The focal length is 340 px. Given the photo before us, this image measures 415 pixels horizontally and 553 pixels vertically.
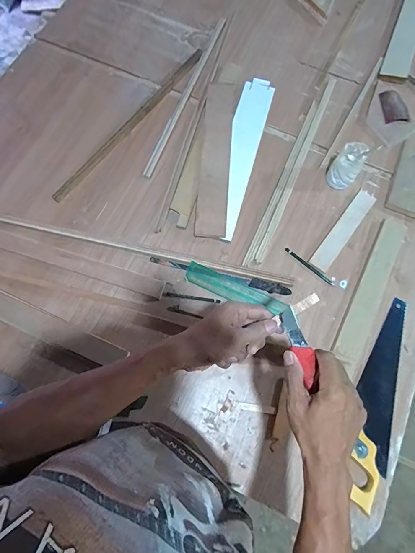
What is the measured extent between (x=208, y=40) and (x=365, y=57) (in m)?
0.435

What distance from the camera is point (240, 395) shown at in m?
0.672

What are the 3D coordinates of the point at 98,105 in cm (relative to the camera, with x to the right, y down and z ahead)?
(-27.1, -42.5, 83.7)

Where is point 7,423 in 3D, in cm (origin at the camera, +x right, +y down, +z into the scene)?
(-20.1, 14.8, 34.0)

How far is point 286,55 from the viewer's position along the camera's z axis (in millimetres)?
925

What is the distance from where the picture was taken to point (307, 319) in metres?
0.728

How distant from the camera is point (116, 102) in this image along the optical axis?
33.34 inches

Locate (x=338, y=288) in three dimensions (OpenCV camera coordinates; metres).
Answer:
(0.289, 0.025, 0.740)

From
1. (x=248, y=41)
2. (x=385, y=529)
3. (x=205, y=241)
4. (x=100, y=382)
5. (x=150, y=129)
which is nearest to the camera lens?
(x=100, y=382)

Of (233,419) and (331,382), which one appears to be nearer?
(331,382)

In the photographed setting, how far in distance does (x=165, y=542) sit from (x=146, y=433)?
0.157 metres

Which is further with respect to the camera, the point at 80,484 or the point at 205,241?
the point at 205,241

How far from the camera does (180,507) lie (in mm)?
321

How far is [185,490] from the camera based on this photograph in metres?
0.351

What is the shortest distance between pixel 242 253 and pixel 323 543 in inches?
20.69

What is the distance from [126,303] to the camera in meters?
0.718

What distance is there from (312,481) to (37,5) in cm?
251.7

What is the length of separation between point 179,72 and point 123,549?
38.93 inches

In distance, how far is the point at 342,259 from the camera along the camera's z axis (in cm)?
76.2

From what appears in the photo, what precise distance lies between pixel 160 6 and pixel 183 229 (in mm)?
716

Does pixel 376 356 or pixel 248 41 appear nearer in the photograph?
pixel 376 356

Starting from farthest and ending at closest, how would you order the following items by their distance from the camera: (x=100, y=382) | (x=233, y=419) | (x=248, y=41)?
(x=248, y=41), (x=233, y=419), (x=100, y=382)

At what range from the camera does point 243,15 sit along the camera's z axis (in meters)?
0.965
